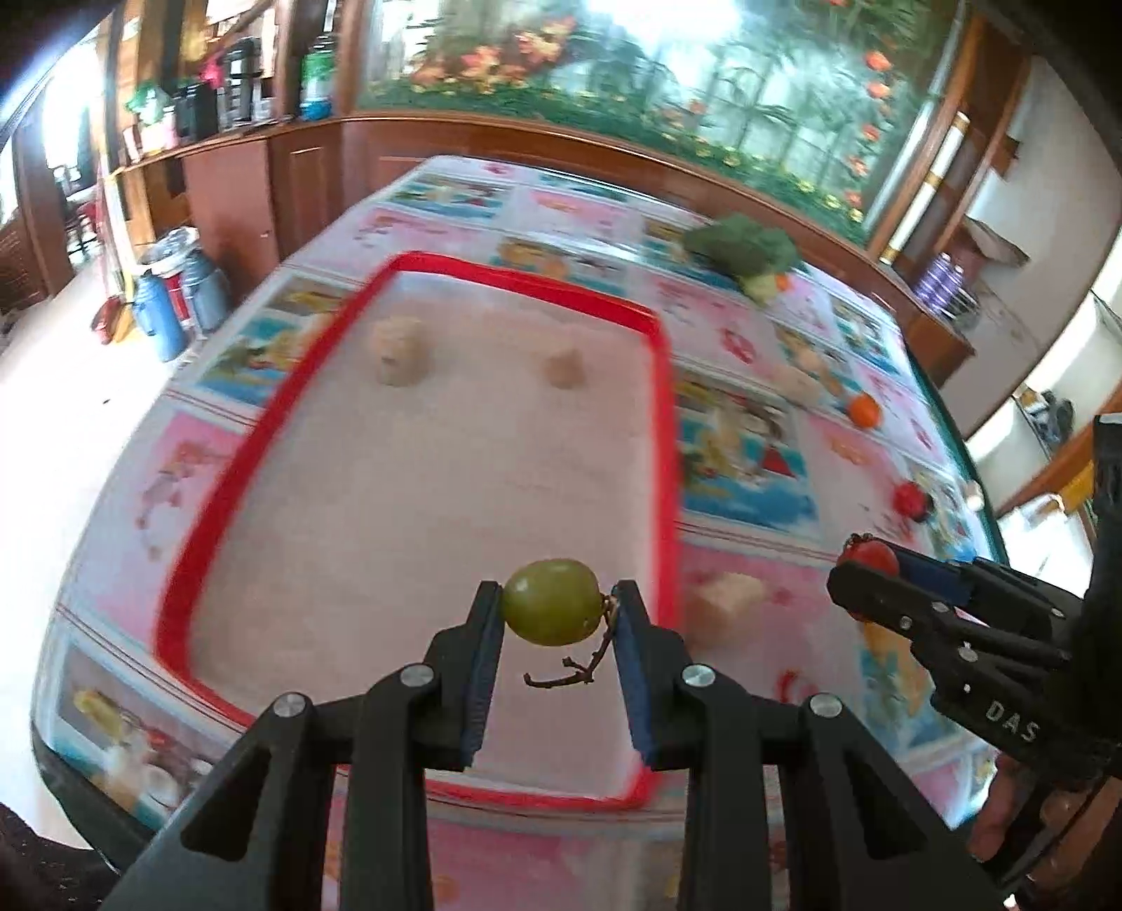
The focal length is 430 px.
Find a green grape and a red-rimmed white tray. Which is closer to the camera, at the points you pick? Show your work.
Green grape: pixel (551, 602), depth ≈ 10.9 cm
Red-rimmed white tray: pixel (352, 530), depth ≈ 17.7 cm
Depths: 10.9 < 17.7
Closer to the camera: green grape
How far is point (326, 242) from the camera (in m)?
0.292
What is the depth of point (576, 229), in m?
0.407
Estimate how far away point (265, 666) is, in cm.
13.4
